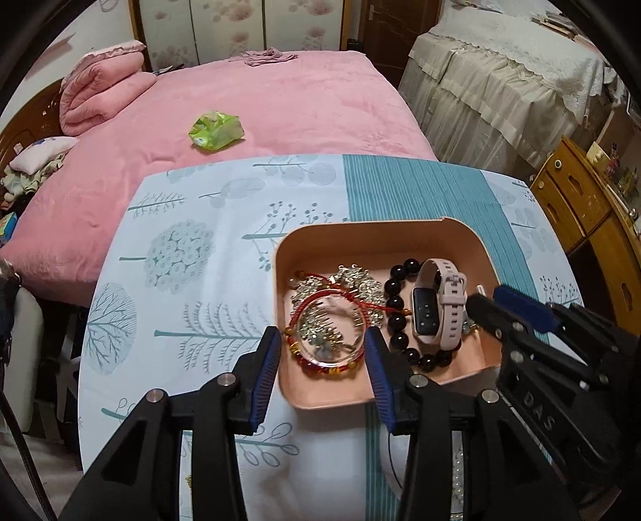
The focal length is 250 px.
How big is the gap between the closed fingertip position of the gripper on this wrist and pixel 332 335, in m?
0.051

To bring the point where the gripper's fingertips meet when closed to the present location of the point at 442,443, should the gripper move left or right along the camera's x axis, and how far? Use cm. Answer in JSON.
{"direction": "right", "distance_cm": 3.3}

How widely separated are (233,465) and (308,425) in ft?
0.420

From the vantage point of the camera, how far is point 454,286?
15.0cm

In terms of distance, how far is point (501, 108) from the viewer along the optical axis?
0.651 metres

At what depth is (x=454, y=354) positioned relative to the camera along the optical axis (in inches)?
7.11

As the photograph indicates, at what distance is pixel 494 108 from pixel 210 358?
127.2cm

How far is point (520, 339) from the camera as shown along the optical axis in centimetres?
8.8

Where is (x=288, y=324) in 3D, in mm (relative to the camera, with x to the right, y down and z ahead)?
(-24, 40, 188)

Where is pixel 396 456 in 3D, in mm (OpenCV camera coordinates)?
(59, 141, 143)

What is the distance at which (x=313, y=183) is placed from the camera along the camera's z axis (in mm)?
276

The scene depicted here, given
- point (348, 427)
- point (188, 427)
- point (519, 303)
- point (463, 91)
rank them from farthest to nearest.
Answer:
point (463, 91) > point (348, 427) > point (519, 303) > point (188, 427)

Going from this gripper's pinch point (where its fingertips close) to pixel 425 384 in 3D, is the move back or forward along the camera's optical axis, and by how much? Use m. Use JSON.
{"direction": "back", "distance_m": 0.057}

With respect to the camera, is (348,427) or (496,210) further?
(496,210)

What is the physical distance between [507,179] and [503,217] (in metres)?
0.120

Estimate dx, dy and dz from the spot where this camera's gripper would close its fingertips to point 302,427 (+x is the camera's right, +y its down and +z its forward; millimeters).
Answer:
(-12, 80, 25)

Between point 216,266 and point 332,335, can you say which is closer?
point 332,335

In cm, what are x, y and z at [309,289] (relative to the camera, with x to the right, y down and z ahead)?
(-0.8, 1.4, 19.8)

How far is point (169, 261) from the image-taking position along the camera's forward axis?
221 mm

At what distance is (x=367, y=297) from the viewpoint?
0.622 ft

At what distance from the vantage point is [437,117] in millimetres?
1147

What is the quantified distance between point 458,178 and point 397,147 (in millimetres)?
290

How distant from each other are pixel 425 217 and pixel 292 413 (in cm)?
23.7

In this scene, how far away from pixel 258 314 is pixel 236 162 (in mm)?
216

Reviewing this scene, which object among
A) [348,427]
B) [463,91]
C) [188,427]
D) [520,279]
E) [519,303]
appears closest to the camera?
[188,427]

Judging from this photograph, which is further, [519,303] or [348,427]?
[348,427]

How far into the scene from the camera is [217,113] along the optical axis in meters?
0.474
